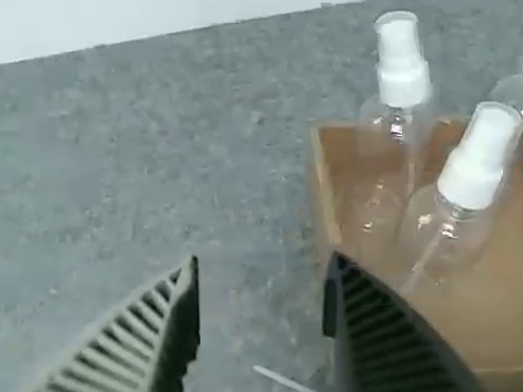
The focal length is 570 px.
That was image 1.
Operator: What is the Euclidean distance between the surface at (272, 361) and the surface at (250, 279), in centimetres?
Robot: 4.6
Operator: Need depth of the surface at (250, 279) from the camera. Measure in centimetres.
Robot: 31.0
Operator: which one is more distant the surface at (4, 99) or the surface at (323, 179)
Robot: surface at (4, 99)
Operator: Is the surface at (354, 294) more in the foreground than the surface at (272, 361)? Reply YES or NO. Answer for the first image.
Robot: YES
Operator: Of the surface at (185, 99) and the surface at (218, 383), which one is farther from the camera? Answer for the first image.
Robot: surface at (185, 99)
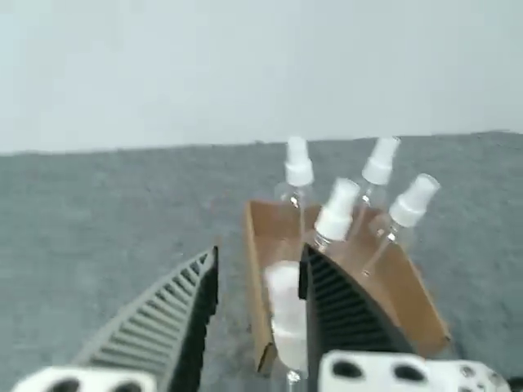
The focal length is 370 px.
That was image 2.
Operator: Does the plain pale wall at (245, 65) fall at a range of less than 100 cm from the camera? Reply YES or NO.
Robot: YES
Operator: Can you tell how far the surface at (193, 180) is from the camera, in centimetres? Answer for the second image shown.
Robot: 40.6
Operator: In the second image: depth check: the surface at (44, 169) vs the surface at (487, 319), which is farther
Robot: surface at (44, 169)
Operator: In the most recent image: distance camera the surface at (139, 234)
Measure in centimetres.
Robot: 34.8
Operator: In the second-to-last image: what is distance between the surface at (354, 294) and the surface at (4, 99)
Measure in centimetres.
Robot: 34.2
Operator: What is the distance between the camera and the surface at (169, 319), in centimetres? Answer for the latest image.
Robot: 9.0
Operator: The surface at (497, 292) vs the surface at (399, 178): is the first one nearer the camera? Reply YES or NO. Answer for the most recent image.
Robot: YES
